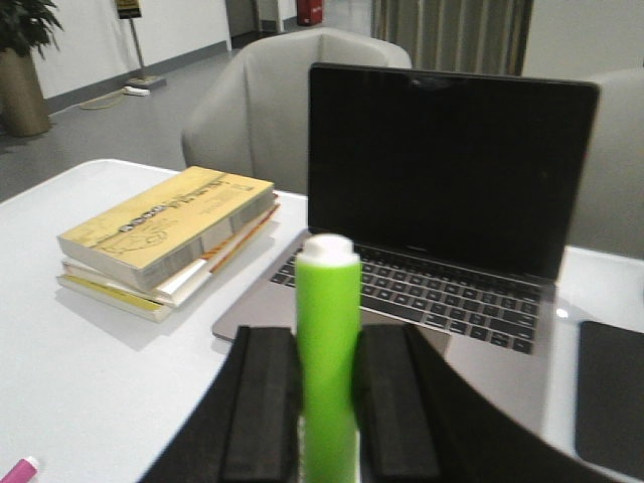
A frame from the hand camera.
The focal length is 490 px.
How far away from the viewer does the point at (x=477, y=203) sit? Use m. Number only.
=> 0.535
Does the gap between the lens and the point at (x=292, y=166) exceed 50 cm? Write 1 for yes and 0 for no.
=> 1
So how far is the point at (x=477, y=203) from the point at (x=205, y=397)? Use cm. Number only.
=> 49.2
